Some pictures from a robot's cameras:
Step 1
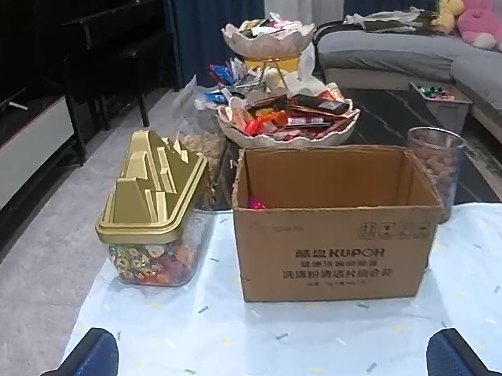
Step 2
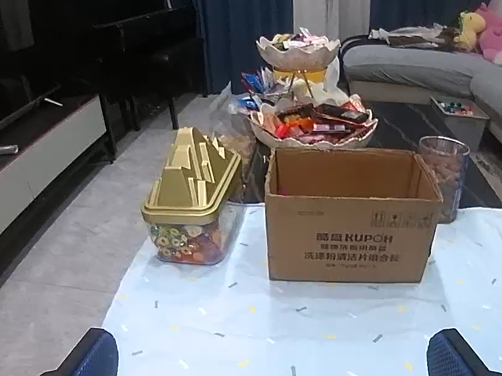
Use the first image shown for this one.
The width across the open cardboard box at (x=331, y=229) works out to 23.8 cm.
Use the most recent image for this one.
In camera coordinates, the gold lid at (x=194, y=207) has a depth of 54.4 cm.
